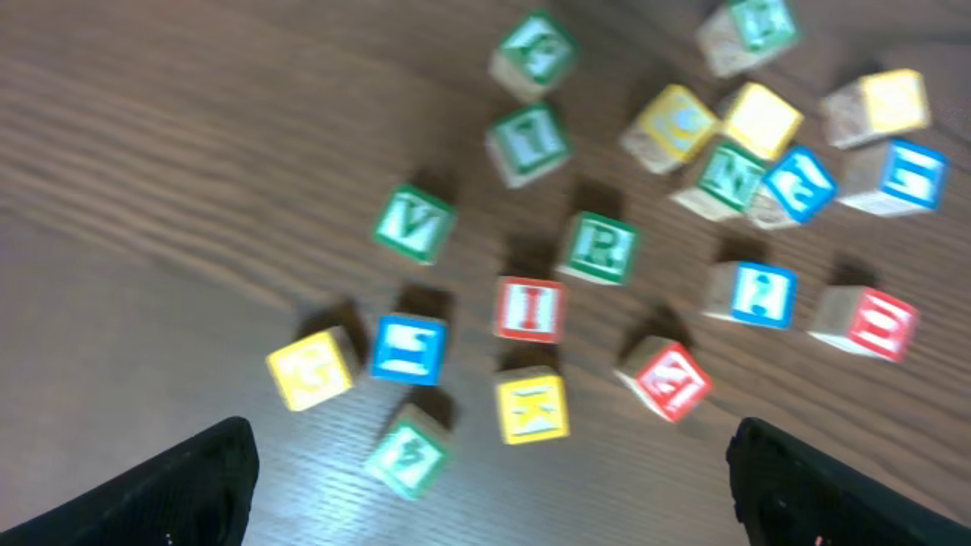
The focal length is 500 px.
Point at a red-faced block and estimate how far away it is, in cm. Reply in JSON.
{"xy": [531, 308], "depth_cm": 24.0}
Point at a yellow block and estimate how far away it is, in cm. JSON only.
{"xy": [763, 120], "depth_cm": 25.0}
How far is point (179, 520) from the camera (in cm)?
7.6
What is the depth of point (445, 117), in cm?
27.0
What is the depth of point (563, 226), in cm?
27.3
